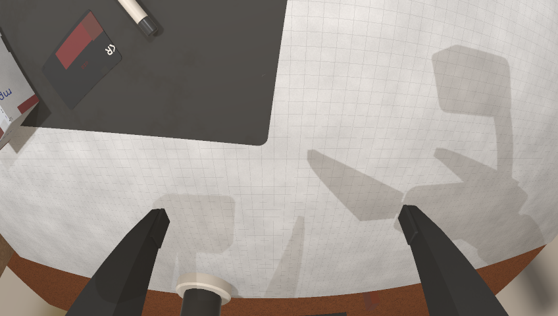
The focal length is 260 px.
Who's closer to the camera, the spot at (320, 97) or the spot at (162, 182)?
Of the spot at (320, 97) and the spot at (162, 182), the shallower in depth is the spot at (320, 97).

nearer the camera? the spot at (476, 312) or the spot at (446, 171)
In the comparison between the spot at (476, 312) and the spot at (446, 171), the closer to the camera is the spot at (476, 312).

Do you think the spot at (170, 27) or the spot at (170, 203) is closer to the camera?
Of the spot at (170, 27) and the spot at (170, 203), the shallower in depth is the spot at (170, 27).

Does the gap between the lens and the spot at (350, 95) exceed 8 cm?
Yes

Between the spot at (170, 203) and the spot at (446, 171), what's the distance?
The actual distance between the spot at (170, 203) and the spot at (446, 171) is close to 30.7 cm.

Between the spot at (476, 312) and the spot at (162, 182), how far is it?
The estimated distance from the spot at (476, 312) to the spot at (162, 182) is 26.6 cm.

